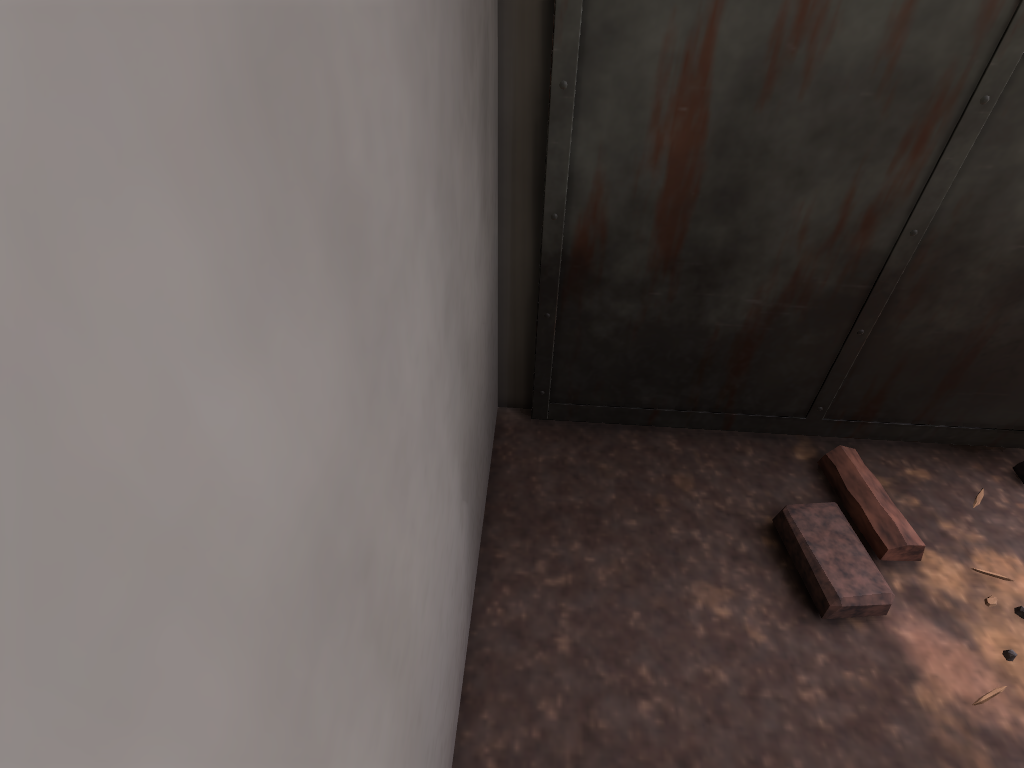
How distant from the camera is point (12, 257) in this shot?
0.086 meters

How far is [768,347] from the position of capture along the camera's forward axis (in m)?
1.078

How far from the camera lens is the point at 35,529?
0.093 metres

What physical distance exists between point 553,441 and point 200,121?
1117 millimetres

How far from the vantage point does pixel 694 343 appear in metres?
1.084

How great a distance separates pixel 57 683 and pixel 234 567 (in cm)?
5.9

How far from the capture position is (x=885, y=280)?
96.2 cm

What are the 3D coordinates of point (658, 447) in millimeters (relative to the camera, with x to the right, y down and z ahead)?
(323, 140, 1211)

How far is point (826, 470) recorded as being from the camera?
1.155 m

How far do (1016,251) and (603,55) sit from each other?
0.766 meters

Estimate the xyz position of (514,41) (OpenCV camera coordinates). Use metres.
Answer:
(0.004, -0.504, 0.809)

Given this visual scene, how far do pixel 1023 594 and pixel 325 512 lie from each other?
4.138ft

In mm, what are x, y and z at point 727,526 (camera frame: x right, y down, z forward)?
(415, 275, 1060)

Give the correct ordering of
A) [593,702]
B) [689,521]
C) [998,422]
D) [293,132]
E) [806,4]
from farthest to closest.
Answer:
[998,422] > [689,521] > [593,702] > [806,4] > [293,132]

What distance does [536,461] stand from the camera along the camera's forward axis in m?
1.175

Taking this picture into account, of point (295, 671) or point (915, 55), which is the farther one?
point (915, 55)

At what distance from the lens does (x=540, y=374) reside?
3.796 ft

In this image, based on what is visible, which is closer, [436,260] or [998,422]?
[436,260]

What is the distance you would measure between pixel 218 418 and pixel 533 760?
2.666 feet

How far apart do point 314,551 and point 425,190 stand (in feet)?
0.851

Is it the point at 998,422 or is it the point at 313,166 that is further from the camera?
the point at 998,422

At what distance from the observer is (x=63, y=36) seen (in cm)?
9.3

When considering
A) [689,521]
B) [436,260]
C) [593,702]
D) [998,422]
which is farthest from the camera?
[998,422]
